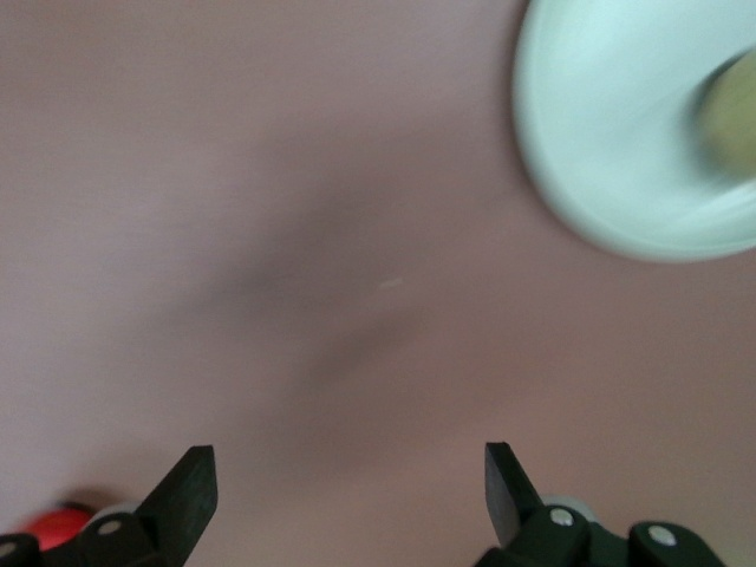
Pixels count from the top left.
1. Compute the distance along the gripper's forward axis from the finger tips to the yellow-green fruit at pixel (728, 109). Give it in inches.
4.4 in
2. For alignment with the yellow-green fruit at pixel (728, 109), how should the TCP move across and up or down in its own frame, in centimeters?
21.1 cm to the right, 14.8 cm up
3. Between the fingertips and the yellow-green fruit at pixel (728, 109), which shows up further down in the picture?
the fingertips
